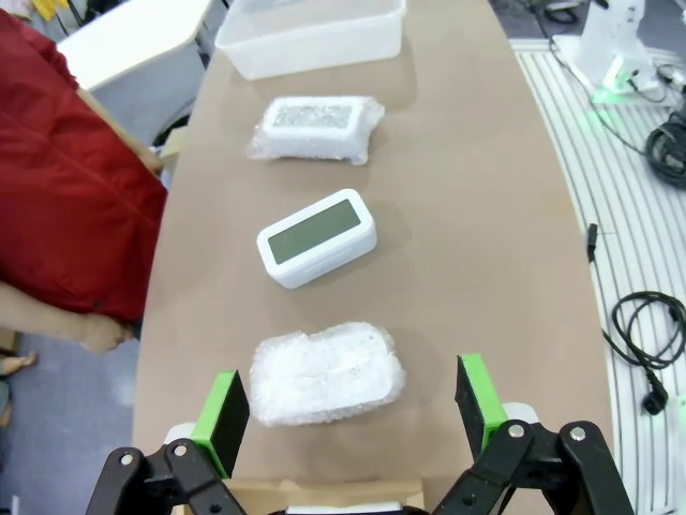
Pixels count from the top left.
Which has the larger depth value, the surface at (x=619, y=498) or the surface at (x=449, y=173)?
the surface at (x=449, y=173)
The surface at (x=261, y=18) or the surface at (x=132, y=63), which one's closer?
the surface at (x=261, y=18)
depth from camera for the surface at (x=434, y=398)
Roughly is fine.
0.40 metres
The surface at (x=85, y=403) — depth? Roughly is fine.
1.48 metres
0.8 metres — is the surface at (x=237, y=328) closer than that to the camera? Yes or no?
yes
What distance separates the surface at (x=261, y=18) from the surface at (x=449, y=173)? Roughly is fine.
0.53 metres
